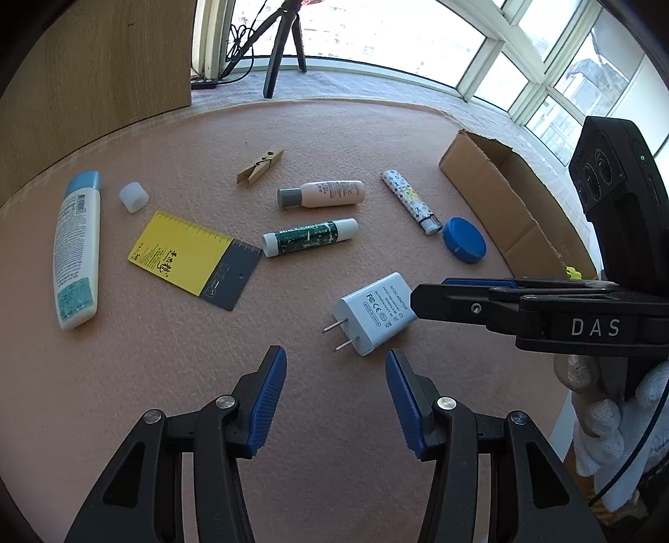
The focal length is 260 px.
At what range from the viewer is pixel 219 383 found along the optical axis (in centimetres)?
12.7

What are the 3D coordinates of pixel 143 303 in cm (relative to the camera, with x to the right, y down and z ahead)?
(-12.4, 1.2, 13.2)

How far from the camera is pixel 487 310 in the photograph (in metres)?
0.101

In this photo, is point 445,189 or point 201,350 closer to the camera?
point 201,350

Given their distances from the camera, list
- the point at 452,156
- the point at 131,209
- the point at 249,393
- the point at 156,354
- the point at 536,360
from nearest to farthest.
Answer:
1. the point at 249,393
2. the point at 156,354
3. the point at 131,209
4. the point at 536,360
5. the point at 452,156

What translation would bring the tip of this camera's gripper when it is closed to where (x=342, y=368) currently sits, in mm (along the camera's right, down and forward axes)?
(4, 16, 20)

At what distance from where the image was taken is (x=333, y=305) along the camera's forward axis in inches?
6.64

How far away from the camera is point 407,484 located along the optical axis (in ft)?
0.401

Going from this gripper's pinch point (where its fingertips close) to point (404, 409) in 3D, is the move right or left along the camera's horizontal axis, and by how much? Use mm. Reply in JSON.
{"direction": "right", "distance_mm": 25}

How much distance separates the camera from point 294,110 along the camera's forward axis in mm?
283

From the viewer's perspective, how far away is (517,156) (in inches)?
12.28

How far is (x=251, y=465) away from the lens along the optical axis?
10.9 centimetres

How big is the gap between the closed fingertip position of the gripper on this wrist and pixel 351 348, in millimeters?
30

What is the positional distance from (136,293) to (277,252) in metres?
0.102

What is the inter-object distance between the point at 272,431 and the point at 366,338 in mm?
75

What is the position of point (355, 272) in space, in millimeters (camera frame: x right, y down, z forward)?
(14, -9, 186)

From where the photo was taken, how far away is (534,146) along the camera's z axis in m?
0.865

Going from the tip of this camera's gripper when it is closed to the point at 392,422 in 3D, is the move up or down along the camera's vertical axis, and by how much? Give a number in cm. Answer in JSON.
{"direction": "down", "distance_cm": 5.1}

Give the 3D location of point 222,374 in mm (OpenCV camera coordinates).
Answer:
(-64, 51, 129)

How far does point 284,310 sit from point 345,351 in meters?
0.045

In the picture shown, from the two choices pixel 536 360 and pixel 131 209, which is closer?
pixel 131 209

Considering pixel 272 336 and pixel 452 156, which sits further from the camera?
pixel 452 156

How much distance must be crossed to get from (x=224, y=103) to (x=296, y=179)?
0.659 ft

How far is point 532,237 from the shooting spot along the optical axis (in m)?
0.206

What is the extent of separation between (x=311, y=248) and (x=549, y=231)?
0.381 m

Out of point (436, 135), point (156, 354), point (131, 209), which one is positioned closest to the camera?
point (156, 354)

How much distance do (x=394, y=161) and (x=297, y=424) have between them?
286 millimetres
